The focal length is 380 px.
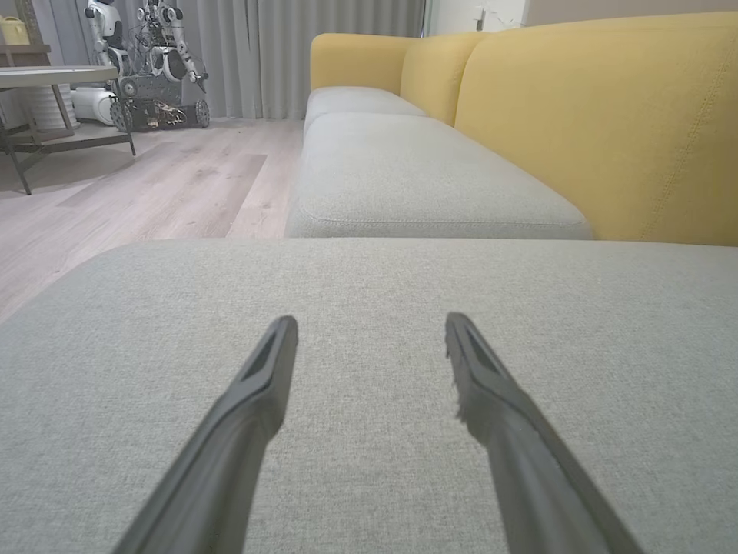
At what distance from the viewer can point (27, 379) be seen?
251mm

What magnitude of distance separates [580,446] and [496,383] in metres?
0.186

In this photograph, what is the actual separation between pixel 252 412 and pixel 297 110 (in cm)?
382.0

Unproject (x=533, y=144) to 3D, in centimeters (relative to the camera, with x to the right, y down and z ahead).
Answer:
(41.8, -33.8, 96.6)

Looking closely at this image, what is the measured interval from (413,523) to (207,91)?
3871mm

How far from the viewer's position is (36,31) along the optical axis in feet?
7.820

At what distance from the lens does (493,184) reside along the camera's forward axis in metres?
0.737

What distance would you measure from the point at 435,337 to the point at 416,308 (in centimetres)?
3.9

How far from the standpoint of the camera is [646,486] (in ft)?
0.648

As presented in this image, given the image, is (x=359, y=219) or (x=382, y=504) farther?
(x=359, y=219)

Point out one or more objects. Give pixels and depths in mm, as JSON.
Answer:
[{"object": "low table", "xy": [7, 81], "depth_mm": 1421}]

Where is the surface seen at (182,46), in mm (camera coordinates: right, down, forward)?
(-1392, -1722, 2823)

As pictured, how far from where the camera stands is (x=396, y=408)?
0.768 ft

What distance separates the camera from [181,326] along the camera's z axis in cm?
29.9

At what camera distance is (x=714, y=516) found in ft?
0.607

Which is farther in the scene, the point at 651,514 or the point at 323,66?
the point at 323,66

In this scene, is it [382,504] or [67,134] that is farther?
[67,134]

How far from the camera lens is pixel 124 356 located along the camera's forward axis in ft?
0.884
